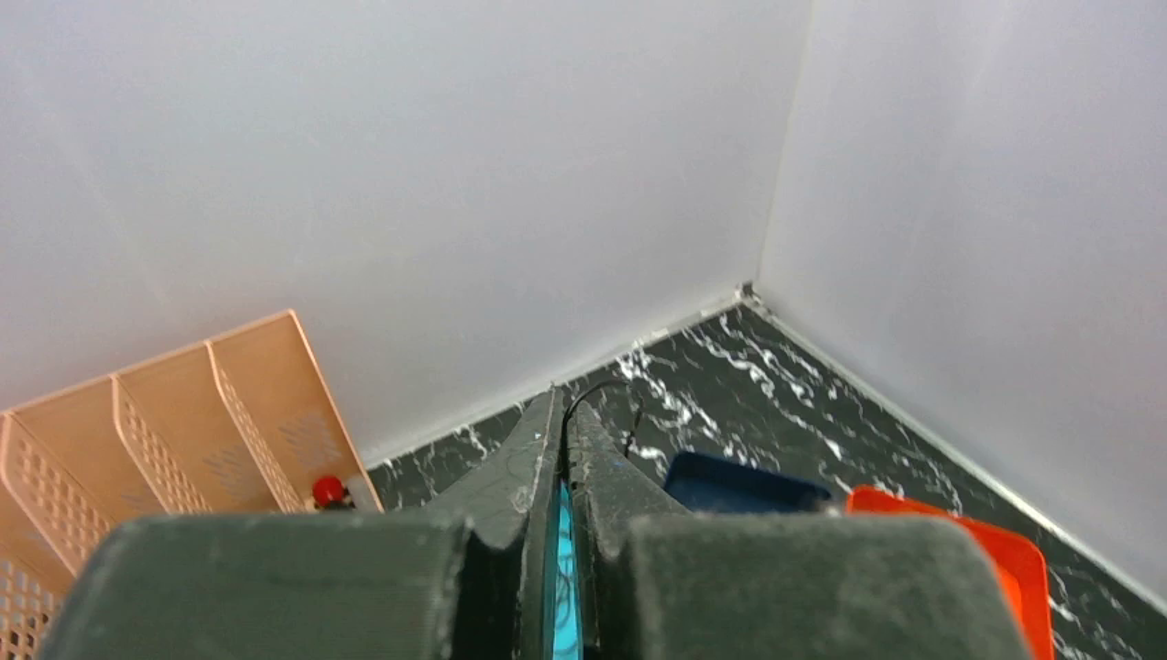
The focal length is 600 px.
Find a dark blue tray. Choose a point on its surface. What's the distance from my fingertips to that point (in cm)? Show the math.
Where the fingertips would meet: at (563, 406), depth ≈ 14.9 cm
Dark blue tray: at (719, 487), depth ≈ 72.8 cm
Forward = object depth - fingertip depth = 72.8 - 14.9 = 57.9 cm
Right of the fingertips ≈ 18.1 cm
Down from the fingertips ≈ 16.8 cm
Total distance = √(forward² + right² + down²) = √(57.9² + 18.1² + 16.8²) = 62.9 cm
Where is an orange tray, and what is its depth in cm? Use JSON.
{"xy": [1019, 560], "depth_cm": 59.8}
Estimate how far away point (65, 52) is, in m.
0.45
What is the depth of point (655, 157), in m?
0.78
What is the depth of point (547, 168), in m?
0.71
